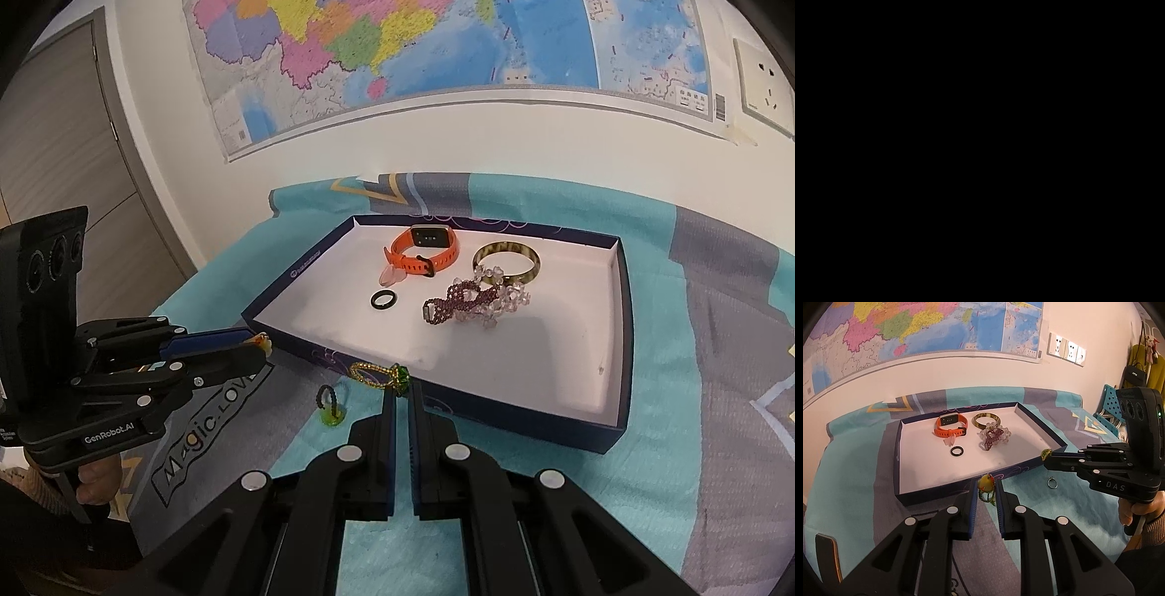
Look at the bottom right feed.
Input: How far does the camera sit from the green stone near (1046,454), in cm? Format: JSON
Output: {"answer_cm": 15.9}
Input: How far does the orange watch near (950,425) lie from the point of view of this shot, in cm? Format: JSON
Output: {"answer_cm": 29.8}
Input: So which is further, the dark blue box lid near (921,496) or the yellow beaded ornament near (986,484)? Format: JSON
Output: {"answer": "dark blue box lid"}
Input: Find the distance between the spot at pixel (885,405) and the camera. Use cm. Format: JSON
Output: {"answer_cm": 29.4}
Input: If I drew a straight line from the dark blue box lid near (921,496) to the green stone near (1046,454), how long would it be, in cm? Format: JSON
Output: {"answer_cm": 16.4}
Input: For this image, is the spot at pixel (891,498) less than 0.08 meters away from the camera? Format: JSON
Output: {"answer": false}
